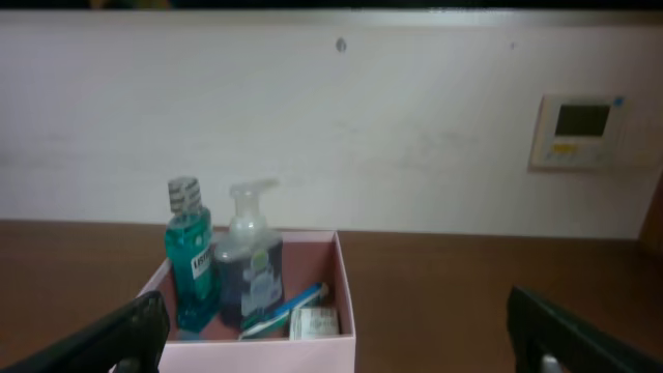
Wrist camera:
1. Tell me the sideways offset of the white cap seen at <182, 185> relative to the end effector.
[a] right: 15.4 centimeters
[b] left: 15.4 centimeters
b
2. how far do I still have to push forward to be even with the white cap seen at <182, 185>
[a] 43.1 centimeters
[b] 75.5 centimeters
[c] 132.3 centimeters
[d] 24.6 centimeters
d
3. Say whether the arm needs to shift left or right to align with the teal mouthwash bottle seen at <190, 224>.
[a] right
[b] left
b
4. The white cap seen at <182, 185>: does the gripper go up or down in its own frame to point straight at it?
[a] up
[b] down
b
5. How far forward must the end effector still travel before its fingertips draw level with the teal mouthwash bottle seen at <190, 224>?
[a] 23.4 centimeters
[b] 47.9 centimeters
a
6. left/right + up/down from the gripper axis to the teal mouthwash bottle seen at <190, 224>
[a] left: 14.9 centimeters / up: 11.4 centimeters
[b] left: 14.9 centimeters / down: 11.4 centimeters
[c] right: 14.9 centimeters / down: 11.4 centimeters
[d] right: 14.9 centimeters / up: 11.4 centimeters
b
